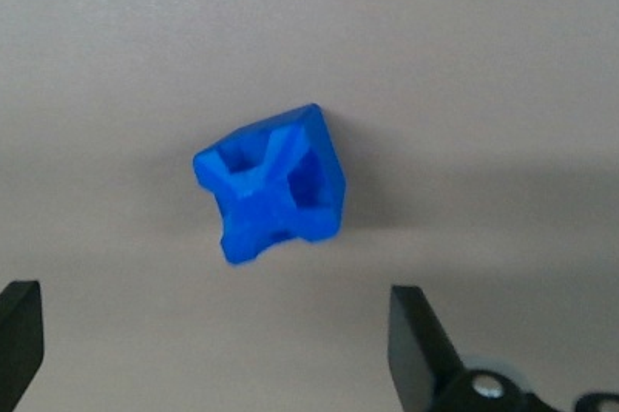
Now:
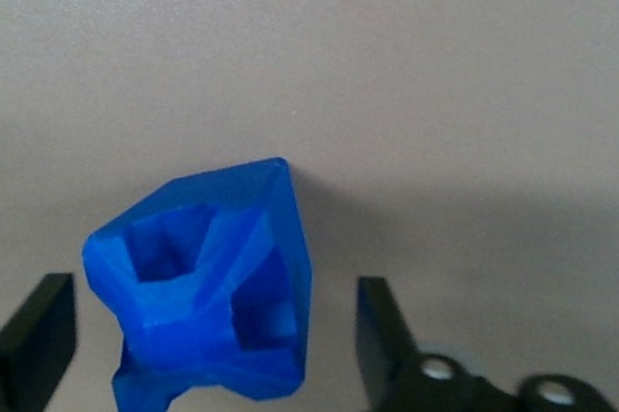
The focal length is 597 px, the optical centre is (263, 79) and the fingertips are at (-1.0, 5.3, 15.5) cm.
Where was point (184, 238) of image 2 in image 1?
[253, 152]
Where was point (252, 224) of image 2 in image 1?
[295, 135]
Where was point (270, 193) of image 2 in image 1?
[307, 120]
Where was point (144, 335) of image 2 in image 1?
[238, 203]
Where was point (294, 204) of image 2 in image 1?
[325, 127]
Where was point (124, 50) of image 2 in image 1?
[193, 39]
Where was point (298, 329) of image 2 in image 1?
[334, 198]
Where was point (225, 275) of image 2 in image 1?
[283, 166]
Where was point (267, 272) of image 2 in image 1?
[308, 162]
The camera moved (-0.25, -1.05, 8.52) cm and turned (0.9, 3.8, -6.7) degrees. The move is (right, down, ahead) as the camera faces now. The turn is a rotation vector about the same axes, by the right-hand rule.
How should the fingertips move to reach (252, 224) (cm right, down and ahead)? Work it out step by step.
Match in image 1: (295, 135)
Lens distortion: small
Corrected for the turn = (295, 135) rotated by (-0.9, -3.8, 6.7) degrees = (248, 145)
Parallax in y = 145 - 224 = -79 px
Pixels from centre = 145 - 79 = 66 px
Depth = (focal length * move down - pixels from centre * move ahead) / parallax = (597 * (-1.05) - 66 * 8.52) / (-79) = (-626.85 - 562.32) / (-79) = -1189.17 / (-79) = 15.1 cm
Right of the camera = (x - centre x) * depth / focal length = (252 - 263) * 15.1 / 597 = -0.3 cm
Down from the camera = (y - centre y) * depth / focal length = (224 - 79) * 15.1 / 597 = 3.7 cm
From the fingertips = (right, down, depth) - fingertips = (-0.3, 3.7, 15.1) - (-1.0, 5.3, 15.5) = (0.7, -1.6, -0.4) cm
Between the fingers? maybe
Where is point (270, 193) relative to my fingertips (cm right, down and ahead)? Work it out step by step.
Match in image 1: (307, 120)
Lens distortion: small
Corrected for the turn = (307, 120) rotated by (-0.9, -3.8, 6.7) degrees = (262, 132)
Parallax in y = 132 - 193 = -61 px
Pixels from centre = 132 - 79 = 53 px
Depth = (focal length * move down - pixels from centre * move ahead) / parallax = (597 * (-1.05) - 53 * 8.52) / (-61) = (-626.85 - 451.56) / (-61) = -1078.41 / (-61) = 17.7 cm
Right of the camera = (x - centre x) * depth / focal length = (270 - 263) * 17.7 / 597 = 0.2 cm
Down from the camera = (y - centre y) * depth / focal length = (193 - 79) * 17.7 / 597 = 3.4 cm
From the fingertips = (right, down, depth) - fingertips = (0.2, 3.4, 17.7) - (-1.0, 5.3, 15.5) = (1.2, -1.9, 2.2) cm
Between the fingers? no
